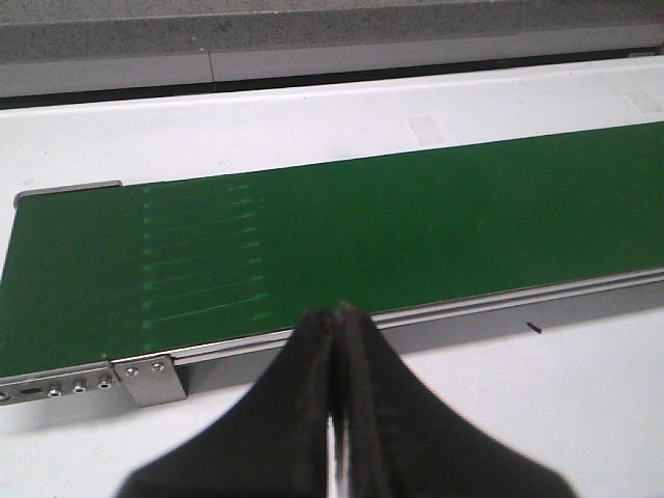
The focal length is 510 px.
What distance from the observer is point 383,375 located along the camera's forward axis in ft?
0.28

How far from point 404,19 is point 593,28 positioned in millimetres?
252

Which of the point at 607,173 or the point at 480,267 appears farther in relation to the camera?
the point at 607,173

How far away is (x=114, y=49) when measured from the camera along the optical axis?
52.9 cm

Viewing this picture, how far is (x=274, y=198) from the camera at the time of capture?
0.40 metres

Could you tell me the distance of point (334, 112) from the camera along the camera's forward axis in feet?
1.91

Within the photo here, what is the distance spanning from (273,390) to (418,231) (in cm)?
31.6

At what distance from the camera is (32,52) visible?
514 mm

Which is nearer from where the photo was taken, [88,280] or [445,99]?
[88,280]

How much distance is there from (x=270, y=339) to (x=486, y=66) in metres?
0.48

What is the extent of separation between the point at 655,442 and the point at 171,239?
375 millimetres

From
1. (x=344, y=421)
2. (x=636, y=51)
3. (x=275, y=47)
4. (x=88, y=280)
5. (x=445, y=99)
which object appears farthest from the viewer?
(x=636, y=51)

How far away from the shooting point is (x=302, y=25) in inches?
21.34

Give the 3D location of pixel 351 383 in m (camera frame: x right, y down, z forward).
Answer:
(0.003, 0.027, 0.087)

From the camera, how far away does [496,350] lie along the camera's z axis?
1.329 ft

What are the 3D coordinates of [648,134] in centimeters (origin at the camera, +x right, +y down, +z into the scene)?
(28.8, -8.4, 46.7)

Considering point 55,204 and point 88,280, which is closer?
point 88,280

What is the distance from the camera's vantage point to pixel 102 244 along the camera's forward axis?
1.209 ft

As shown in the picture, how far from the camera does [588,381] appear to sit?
39.1 centimetres

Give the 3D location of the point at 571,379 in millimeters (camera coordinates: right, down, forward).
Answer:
(182, 117, 391)

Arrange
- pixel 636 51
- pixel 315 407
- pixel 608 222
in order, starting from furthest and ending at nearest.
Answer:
pixel 636 51, pixel 608 222, pixel 315 407

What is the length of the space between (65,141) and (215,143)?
5.98 inches

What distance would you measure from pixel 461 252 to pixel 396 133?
22.5 centimetres
